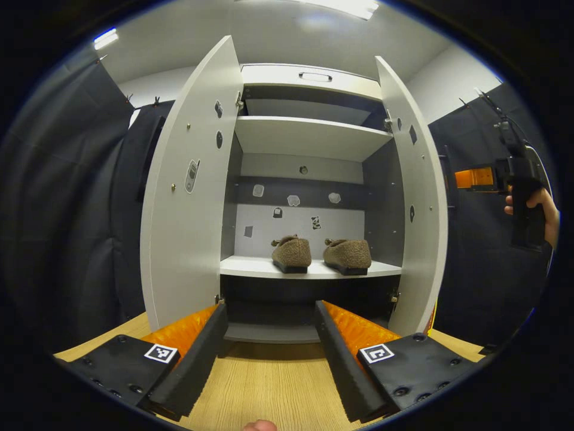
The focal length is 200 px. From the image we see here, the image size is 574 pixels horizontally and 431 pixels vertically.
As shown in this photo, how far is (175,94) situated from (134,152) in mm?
676

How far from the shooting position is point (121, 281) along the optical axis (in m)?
0.697

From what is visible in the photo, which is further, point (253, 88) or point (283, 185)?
point (283, 185)

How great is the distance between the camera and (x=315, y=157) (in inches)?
29.40

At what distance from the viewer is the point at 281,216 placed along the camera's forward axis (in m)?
0.708

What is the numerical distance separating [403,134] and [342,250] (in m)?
0.414

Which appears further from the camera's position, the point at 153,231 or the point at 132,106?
the point at 132,106

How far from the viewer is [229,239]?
1.926 ft

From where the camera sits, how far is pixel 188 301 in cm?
24.6

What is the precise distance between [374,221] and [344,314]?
1.977 feet

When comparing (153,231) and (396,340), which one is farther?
(153,231)

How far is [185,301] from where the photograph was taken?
0.233m

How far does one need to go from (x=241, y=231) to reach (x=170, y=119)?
1.801ft

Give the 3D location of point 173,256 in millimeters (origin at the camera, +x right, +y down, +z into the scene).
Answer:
(-146, 60, 211)

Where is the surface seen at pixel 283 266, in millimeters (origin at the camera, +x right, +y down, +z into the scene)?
(-8, 141, 449)

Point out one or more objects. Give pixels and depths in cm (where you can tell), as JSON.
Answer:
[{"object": "shoe cabinet", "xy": [308, 179], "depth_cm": 73.7}, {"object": "wooden floor", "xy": [259, 389]}]

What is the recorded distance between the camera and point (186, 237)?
254 millimetres

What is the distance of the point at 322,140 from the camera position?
23.70 inches
